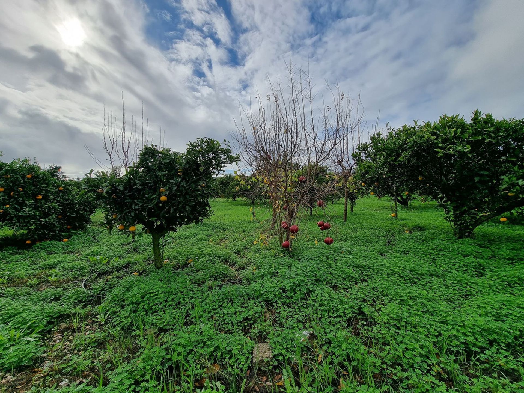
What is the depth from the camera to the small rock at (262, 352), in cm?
202.5
